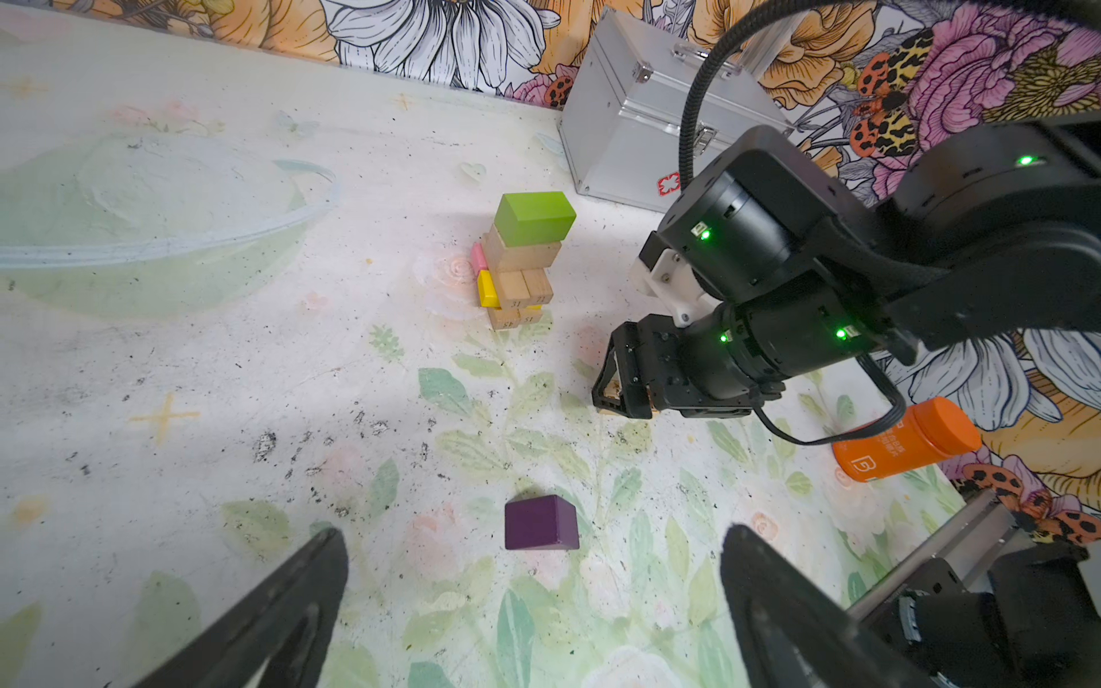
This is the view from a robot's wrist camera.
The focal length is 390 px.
Operator: Which is closer to the camera if you compare the dark purple block near (541,522) and the lime-green block near (533,218)?
Robot: the dark purple block
Operator: How long is the lime-green block near (533,218)?
Robot: approx. 68 millimeters
Operator: Depth to the orange bottle, please.
Robot: approx. 367 millimeters
